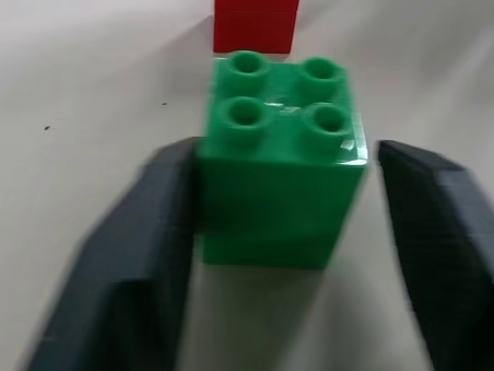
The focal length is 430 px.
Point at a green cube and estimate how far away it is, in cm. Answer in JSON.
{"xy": [282, 152], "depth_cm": 8.5}
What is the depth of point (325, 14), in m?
0.196
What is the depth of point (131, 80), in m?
0.153
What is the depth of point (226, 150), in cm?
8.4
